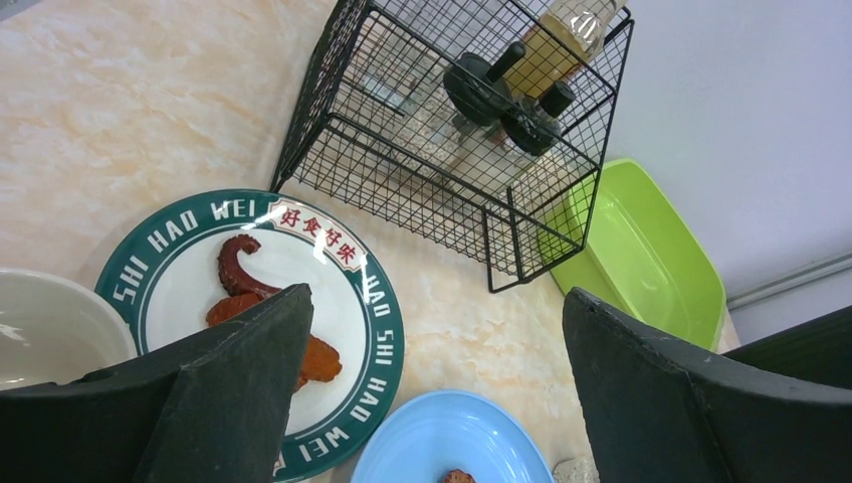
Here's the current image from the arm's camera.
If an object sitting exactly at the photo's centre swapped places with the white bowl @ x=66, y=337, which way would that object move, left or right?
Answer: Left
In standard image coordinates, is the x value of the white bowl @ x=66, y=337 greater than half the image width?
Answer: No
